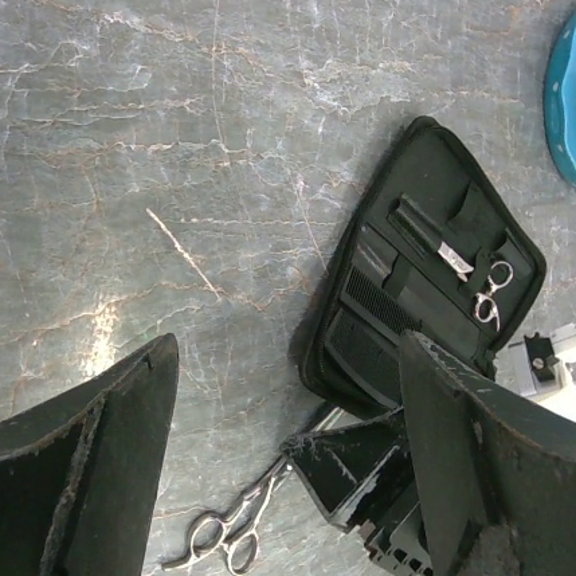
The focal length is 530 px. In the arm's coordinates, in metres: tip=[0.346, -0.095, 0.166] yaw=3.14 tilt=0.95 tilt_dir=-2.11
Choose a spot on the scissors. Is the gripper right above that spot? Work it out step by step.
Scissors: at (236, 537)
Going straight down, the gripper lands at: (118, 293)
Gap right in the picture ≈ 0.070 m
Gap up in the picture ≈ -0.166 m
Picture right, in the arm's axes = (cos(yaw), sin(yaw)) = (cos(3.14), sin(3.14)) = (-1.000, 0.002)
Picture up, in the arm's axes = (-sin(yaw), cos(yaw)) = (-0.002, -1.000)
Move = gap right × picture right + gap up × picture up = 0.070 × (-1.000, 0.002) + (-0.166) × (-0.002, -1.000) = (-0.070, 0.166) m
New position = tip + move = (0.346, -0.095) + (-0.070, 0.166) = (0.276, 0.071) m
Length of the move = √((-0.070)² + 0.166²) = 0.180 m
Lined up (within 0.02 m)? 0.180 ≥ 0.02, so no
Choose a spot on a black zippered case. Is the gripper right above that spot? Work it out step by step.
Black zippered case: at (388, 286)
Going straight down, the gripper lands at: (118, 293)
Gap right in the picture ≈ 0.192 m
Gap up in the picture ≈ -0.010 m
Picture right, in the arm's axes = (cos(yaw), sin(yaw)) = (cos(3.14), sin(3.14)) = (-1.000, 0.002)
Picture up, in the arm's axes = (-sin(yaw), cos(yaw)) = (-0.002, -1.000)
Move = gap right × picture right + gap up × picture up = 0.192 × (-1.000, 0.002) + (-0.010) × (-0.002, -1.000) = (-0.192, 0.010) m
New position = tip + move = (0.346, -0.095) + (-0.192, 0.010) = (0.154, -0.085) m
Length of the move = √((-0.192)² + 0.010²) = 0.192 m
Lined up (within 0.02 m)? 0.192 ≥ 0.02, so no
